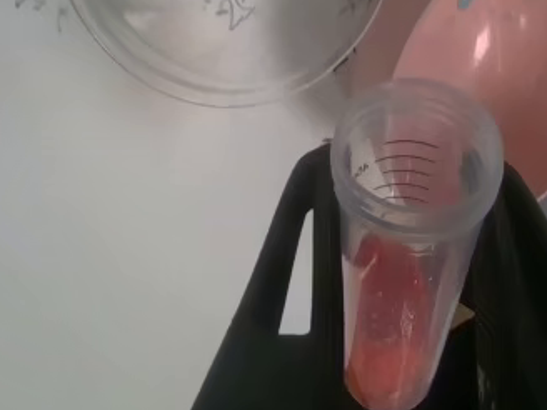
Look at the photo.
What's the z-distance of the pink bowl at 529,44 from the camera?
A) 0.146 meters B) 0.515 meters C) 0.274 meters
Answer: C)
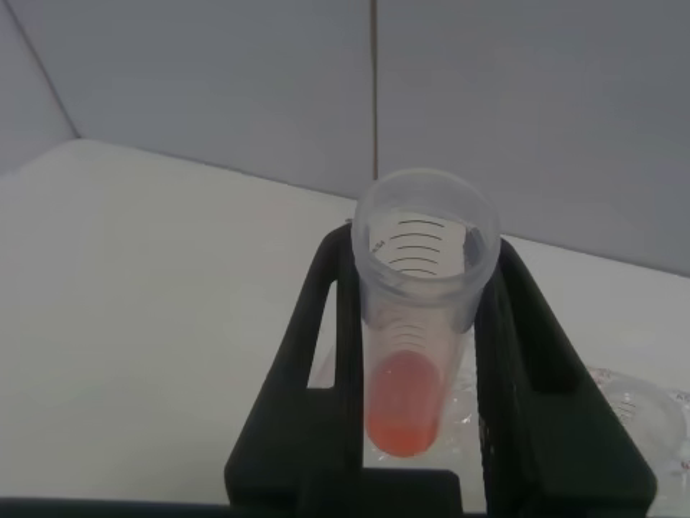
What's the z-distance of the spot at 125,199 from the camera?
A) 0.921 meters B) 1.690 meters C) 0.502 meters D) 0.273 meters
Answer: C)
